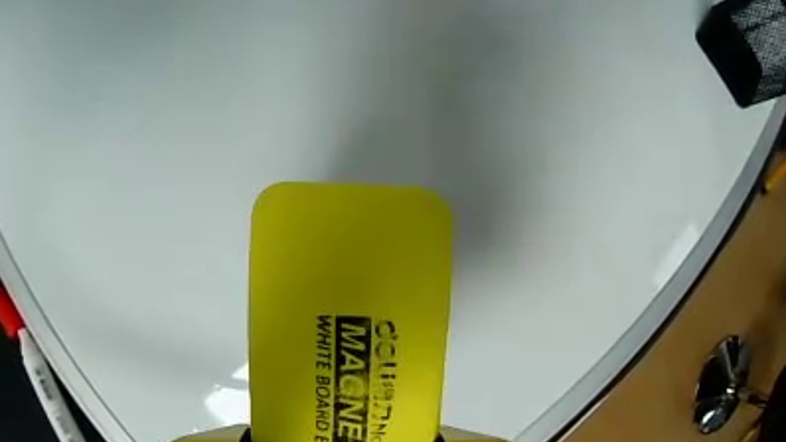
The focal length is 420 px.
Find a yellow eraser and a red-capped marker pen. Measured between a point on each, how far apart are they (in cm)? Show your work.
Yellow eraser: pixel (346, 257), depth ~ 9.4 cm
Red-capped marker pen: pixel (4, 310), depth ~ 19.4 cm
Offset across the image ~ 21.3 cm
Depth offset = 19.4 - 9.4 = 10.0 cm
Straight-line distance = sqrt(offset across the image**2 + depth offset**2) = sqrt(21.3**2 + 10.0**2) = 23.5 cm
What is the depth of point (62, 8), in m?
0.195
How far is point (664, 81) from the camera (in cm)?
19.6
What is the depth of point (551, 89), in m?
0.196
